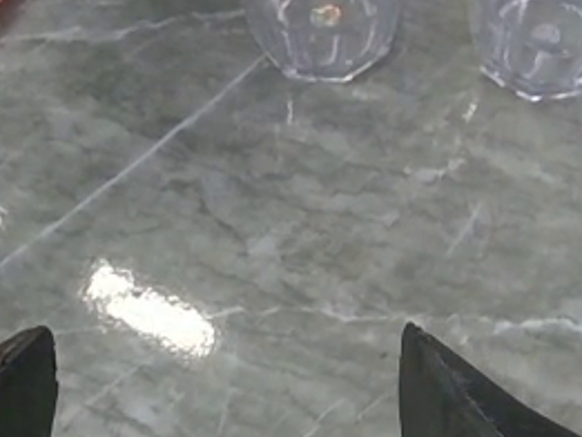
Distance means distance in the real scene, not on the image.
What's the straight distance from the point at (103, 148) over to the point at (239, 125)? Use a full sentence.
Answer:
The straight-line distance between the point at (103, 148) and the point at (239, 125) is 2.5 inches.
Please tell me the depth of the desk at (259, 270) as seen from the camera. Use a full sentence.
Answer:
The distance between the lens and the desk at (259, 270) is 14.8 inches.
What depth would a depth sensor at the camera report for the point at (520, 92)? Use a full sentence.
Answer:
In camera coordinates, the point at (520, 92) has a depth of 15.5 inches.
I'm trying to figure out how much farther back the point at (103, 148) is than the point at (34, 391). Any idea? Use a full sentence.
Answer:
The point at (103, 148) is farther from the camera than the point at (34, 391) by 10.5 inches.
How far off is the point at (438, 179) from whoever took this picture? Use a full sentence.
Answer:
The distance from the camera to the point at (438, 179) is 15.2 inches.
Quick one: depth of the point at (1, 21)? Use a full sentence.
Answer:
Looking through the camera, the point at (1, 21) is about 16.8 inches away.
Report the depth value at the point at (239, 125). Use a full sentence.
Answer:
Measured from the camera, the point at (239, 125) is 15.7 inches away.
